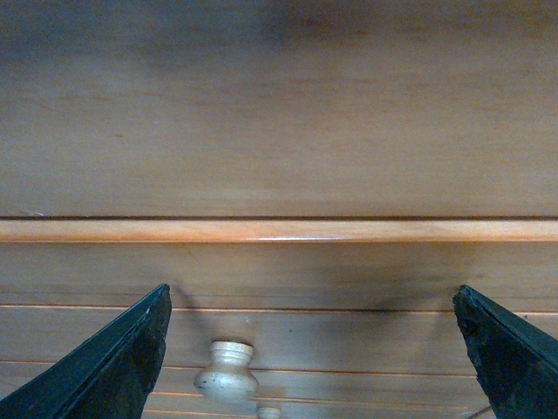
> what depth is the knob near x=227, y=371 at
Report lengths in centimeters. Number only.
12.5
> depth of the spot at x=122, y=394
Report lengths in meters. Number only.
0.075
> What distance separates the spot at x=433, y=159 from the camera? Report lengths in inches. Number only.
2.6
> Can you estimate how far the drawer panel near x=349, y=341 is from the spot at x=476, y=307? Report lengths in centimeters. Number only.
5.2
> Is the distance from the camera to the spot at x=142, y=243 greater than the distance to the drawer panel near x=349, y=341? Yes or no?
no
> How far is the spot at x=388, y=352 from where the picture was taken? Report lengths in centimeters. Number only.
13.2
